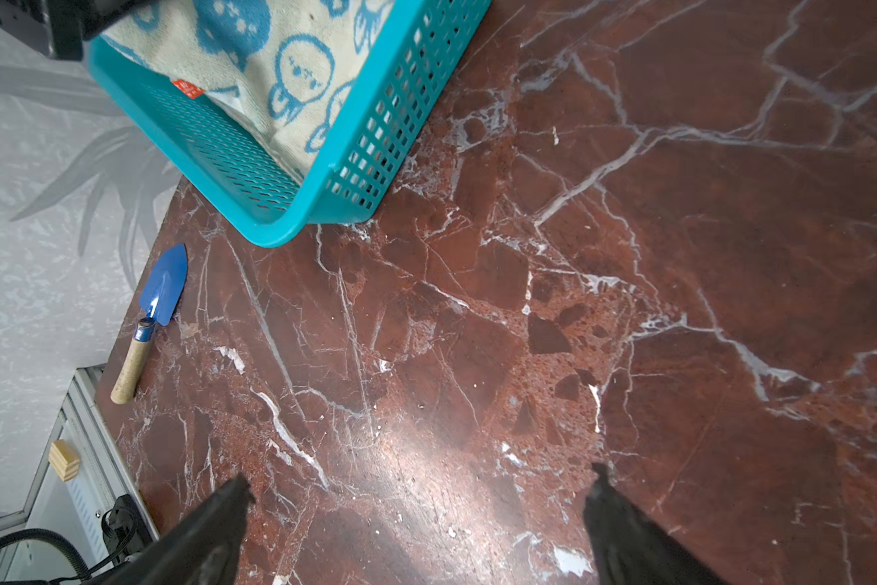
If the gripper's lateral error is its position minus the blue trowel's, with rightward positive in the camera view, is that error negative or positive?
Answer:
Positive
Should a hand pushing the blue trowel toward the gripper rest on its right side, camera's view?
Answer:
No
